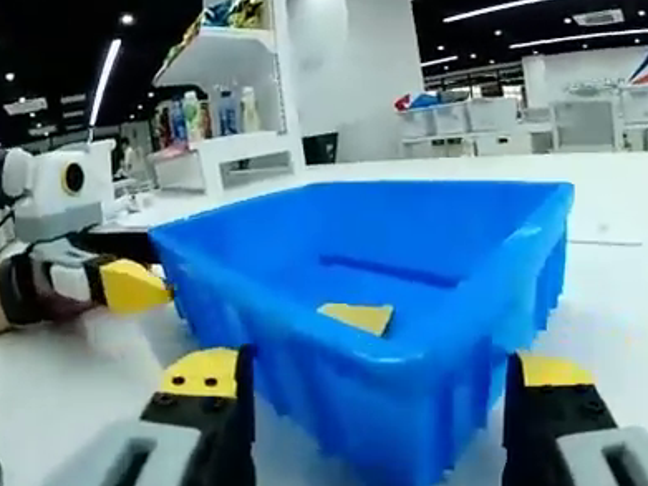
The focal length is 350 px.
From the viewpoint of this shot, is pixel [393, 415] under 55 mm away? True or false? False.
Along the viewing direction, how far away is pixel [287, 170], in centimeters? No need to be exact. 140
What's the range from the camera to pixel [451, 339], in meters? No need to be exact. 0.07
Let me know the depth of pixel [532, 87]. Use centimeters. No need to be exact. 465
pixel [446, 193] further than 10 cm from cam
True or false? True.
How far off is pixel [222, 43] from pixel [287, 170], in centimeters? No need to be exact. 57
